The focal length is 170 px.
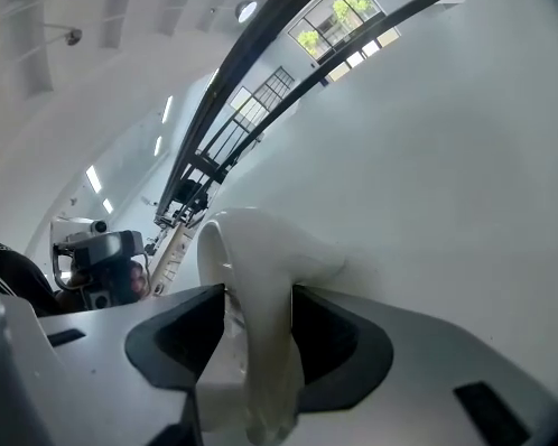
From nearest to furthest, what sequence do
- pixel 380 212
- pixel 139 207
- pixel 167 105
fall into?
pixel 380 212, pixel 167 105, pixel 139 207

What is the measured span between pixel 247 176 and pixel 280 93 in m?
6.67

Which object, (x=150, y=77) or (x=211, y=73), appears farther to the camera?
(x=211, y=73)

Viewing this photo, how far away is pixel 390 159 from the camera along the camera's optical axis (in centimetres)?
13.8

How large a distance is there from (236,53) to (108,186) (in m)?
5.83

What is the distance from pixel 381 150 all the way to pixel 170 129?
665.3 cm

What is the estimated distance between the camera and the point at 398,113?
0.15 meters

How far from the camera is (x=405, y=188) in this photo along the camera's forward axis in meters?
0.12

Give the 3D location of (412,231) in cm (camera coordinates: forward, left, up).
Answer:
(10.2, -9.1, -0.7)

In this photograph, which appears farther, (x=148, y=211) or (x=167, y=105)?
(x=148, y=211)

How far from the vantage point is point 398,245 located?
10.6 centimetres

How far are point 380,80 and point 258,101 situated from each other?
596.5 cm

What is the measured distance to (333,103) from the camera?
271 millimetres

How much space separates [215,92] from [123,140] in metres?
5.27

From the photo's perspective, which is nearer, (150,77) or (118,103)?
(118,103)

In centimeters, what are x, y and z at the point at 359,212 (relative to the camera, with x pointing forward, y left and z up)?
(14.4, -7.0, 0.8)

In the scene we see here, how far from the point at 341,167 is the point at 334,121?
0.11m

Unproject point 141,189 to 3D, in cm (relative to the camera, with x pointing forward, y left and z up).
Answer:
(486.2, 491.0, 111.3)

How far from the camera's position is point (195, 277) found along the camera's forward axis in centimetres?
35.2

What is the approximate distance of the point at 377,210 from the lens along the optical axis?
0.13 metres

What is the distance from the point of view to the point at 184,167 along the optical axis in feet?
3.14

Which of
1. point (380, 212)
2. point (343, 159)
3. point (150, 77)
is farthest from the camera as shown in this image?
point (150, 77)

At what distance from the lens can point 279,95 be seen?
5158 millimetres
